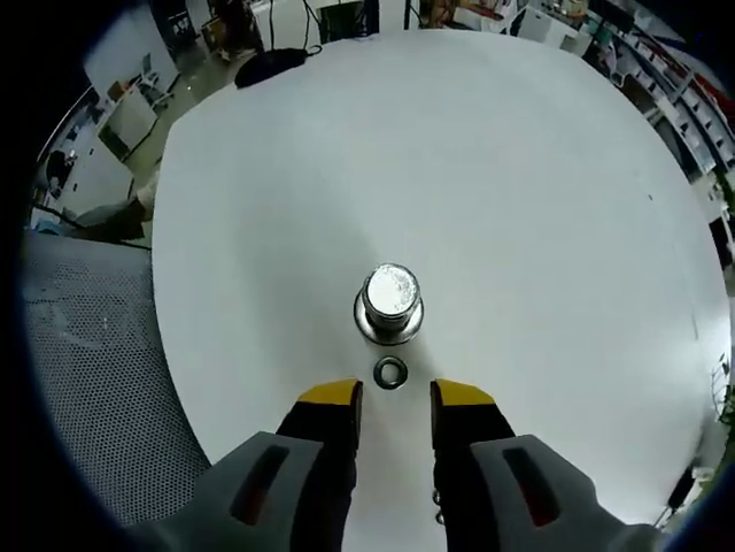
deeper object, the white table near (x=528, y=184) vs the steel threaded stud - The white table.
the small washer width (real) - 1.9 cm.
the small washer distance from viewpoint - 13.3 cm.
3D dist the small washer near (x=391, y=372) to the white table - 18.4 cm.
